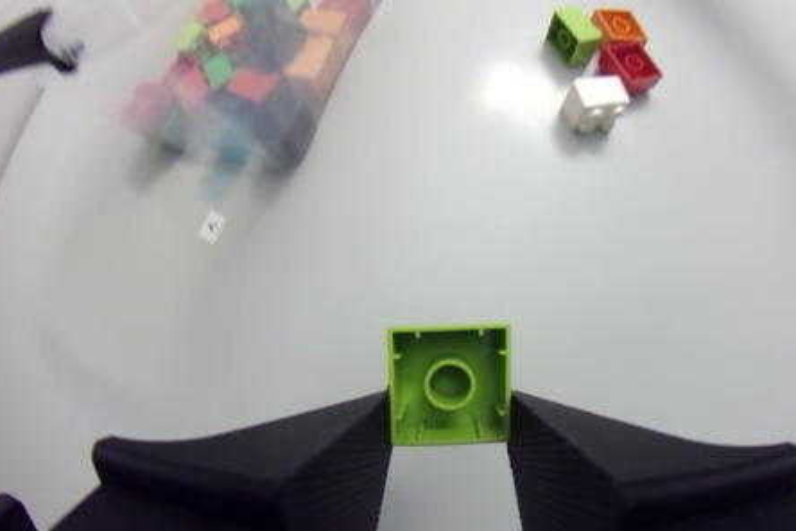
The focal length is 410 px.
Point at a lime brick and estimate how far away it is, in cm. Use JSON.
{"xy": [450, 381], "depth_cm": 10.7}
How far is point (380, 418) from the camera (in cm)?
9.1
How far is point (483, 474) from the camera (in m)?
0.210
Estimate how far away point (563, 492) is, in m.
0.060
